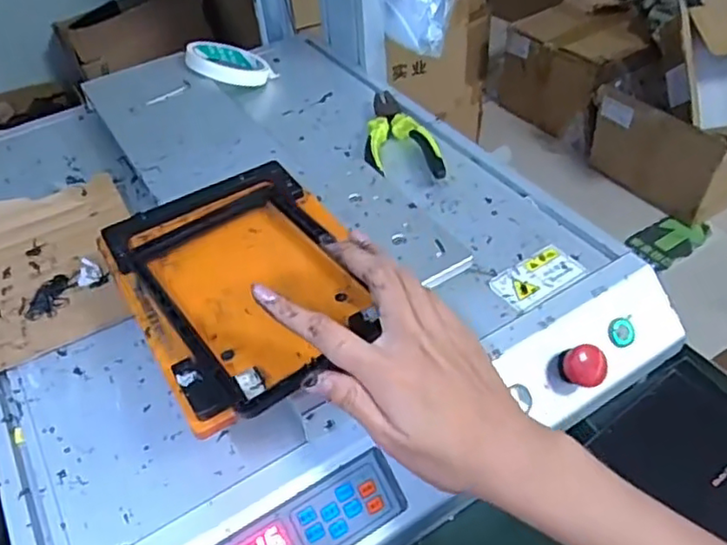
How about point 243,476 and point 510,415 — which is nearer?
point 510,415

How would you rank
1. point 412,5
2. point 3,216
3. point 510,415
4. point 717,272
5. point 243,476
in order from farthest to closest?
point 717,272 → point 412,5 → point 3,216 → point 243,476 → point 510,415

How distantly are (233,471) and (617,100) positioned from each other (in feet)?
5.482

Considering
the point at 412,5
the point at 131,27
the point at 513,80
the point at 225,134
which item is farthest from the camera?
the point at 513,80

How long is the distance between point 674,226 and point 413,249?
1.611m

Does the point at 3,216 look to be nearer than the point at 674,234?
Yes

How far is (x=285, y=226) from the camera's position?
1.485ft

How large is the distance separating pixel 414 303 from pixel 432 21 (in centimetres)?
42.2

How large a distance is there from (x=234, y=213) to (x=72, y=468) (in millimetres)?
201

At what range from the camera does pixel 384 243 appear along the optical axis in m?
0.448

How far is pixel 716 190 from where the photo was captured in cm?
176.1

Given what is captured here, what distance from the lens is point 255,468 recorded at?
0.378 metres

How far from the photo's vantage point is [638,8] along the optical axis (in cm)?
208.1

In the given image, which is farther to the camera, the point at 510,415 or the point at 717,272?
the point at 717,272

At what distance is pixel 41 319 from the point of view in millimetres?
464

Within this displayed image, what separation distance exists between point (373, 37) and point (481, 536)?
1.703 ft

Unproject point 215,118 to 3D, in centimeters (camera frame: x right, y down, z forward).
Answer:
(-14.4, -15.0, 61.0)

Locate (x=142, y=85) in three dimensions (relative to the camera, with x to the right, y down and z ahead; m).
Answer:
(-0.232, -0.197, 0.659)

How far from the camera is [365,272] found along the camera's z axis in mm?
338

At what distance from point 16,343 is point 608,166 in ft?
5.848

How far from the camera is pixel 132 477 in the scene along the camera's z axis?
0.378 meters

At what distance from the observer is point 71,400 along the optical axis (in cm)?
42.3

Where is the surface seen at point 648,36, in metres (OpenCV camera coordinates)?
(0.896, -0.744, 1.970)
